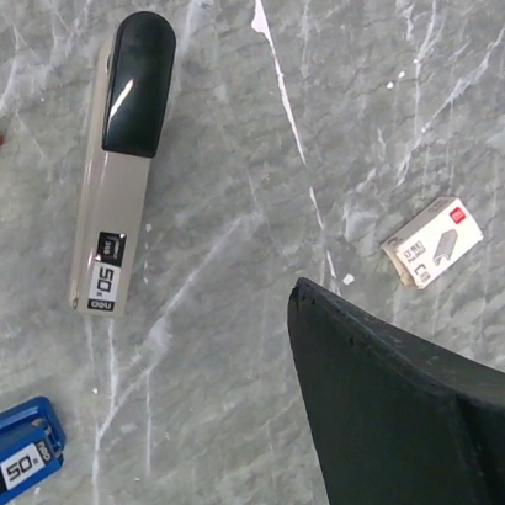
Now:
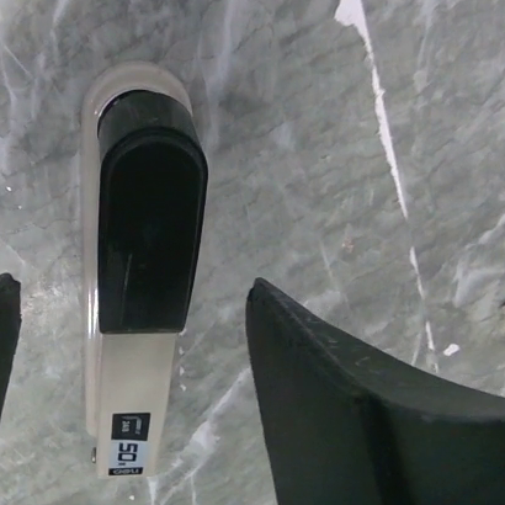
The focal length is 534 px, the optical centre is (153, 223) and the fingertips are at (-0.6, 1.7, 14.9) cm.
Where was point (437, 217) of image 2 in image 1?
[325, 166]
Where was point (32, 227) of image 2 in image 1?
[53, 129]
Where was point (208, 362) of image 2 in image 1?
[166, 260]
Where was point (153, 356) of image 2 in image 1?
[133, 183]
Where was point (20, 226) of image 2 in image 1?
[45, 126]
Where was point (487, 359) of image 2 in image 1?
[376, 292]
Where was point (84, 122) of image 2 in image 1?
[97, 63]
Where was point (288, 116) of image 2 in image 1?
[224, 80]
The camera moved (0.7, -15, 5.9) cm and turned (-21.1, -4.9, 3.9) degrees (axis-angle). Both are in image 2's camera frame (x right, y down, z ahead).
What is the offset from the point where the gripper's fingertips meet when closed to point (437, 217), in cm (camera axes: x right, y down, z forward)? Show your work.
Match in image 1: (325, 166)
Lens distortion: small
Without the rotation = (325, 166) rotated by (21.1, 4.9, -3.9) degrees = (390, -74)
Parallax in y = -74 - 217 = -291 px
Pixels from centre = -74 - 223 = -297 px
Depth = (focal length * move down - pixels from centre * move ahead) / parallax = (534 * (-15) - (-297) * 5.9) / (-291) = (-8010 - (-1752.3)) / (-291) = -6257.7 / (-291) = 21.5 cm
Right of the camera = (x - centre x) * depth / focal length = (437 - 153) * 21.5 / 534 = 11.4 cm
Down from the camera = (y - centre y) * depth / focal length = (217 - 223) * 21.5 / 534 = -0.2 cm
Offset = (right, down, depth) - fingertips = (11.4, -0.2, 21.5) - (-0.6, 1.7, 14.9) = (12.0, -1.9, 6.6) cm
Would closing now pinch that exact spot? no
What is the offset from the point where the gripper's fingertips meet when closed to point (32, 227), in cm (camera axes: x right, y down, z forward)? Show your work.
Match in image 1: (53, 129)
Lens distortion: small
Without the rotation = (53, 129) rotated by (21.1, 4.9, -3.9) degrees = (75, -89)
Parallax in y = -89 - 227 = -316 px
Pixels from centre = -89 - 223 = -312 px
Depth = (focal length * move down - pixels from centre * move ahead) / parallax = (534 * (-15) - (-312) * 5.9) / (-316) = (-8010 - (-1840.8)) / (-316) = -6169.2 / (-316) = 19.5 cm
Right of the camera = (x - centre x) * depth / focal length = (32 - 153) * 19.5 / 534 = -4.4 cm
Down from the camera = (y - centre y) * depth / focal length = (227 - 223) * 19.5 / 534 = 0.1 cm
Offset = (right, down, depth) - fingertips = (-4.4, 0.1, 19.5) - (-0.6, 1.7, 14.9) = (-3.8, -1.6, 4.6) cm
Would closing now pinch that exact spot? no
